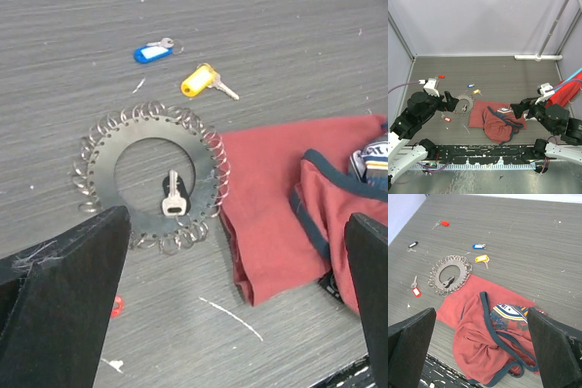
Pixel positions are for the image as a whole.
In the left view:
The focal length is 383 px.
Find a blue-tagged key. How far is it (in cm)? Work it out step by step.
Pixel: (154, 51)
Opposite edges: (135, 58), (173, 43)
Span in pixels = √((173 − 135)² + (58 − 43)²) = 41 px
Real span ≈ 5.0 cm
Distance from the camera = focal length × real span / span in pixels = 383 × 5.0 / 41 = 46.7 cm
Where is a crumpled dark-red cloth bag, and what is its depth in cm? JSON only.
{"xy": [320, 201], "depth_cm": 41.6}
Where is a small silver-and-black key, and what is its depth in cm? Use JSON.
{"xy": [172, 196], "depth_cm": 40.7}
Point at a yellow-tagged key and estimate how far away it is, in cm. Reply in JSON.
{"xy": [198, 82], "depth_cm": 45.5}
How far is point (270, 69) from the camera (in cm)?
50.0
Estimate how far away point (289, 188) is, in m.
0.438
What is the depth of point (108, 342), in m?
0.352
